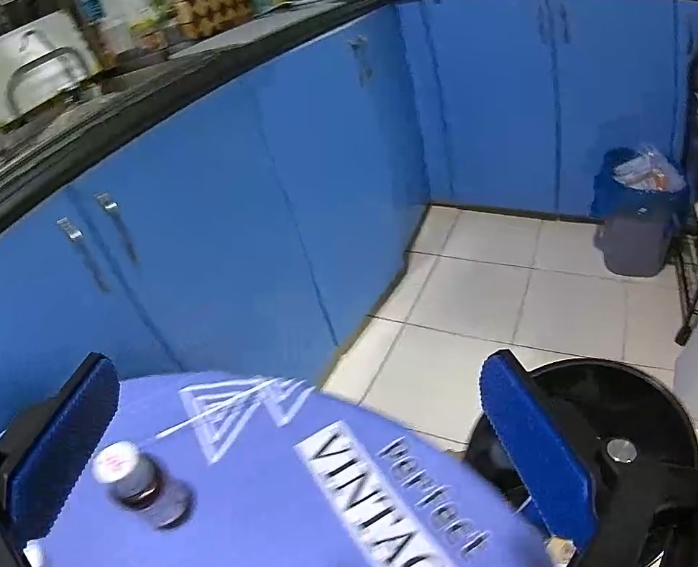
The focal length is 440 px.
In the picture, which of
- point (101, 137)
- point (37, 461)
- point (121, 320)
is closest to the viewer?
point (37, 461)

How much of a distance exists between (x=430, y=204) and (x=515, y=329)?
25.67 inches

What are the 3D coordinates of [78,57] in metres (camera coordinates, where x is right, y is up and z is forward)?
(-0.603, 0.503, 0.764)

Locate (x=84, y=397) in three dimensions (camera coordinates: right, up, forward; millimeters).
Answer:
(-58, -27, 84)

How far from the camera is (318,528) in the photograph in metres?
0.251

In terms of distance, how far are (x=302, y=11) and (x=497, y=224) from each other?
90.3cm

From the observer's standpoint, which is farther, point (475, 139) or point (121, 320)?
point (475, 139)

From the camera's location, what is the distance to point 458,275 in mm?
1279

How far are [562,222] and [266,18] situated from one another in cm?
111.4

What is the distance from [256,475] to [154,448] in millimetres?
94

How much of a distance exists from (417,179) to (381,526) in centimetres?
126.2

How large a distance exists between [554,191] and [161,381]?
4.221ft

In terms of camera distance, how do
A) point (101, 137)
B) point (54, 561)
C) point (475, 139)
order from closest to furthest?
point (54, 561) < point (101, 137) < point (475, 139)

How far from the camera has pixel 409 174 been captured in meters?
1.329

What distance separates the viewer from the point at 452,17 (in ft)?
3.473

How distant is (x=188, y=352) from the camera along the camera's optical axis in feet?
2.171

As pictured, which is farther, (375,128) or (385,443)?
(375,128)

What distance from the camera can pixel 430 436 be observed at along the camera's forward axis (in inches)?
35.63

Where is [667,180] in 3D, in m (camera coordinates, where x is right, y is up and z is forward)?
(0.822, 0.229, 0.891)

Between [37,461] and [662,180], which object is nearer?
[37,461]

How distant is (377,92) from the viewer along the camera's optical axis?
1.054 metres

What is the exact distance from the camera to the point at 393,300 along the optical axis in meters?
1.256

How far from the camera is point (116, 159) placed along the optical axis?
489 mm
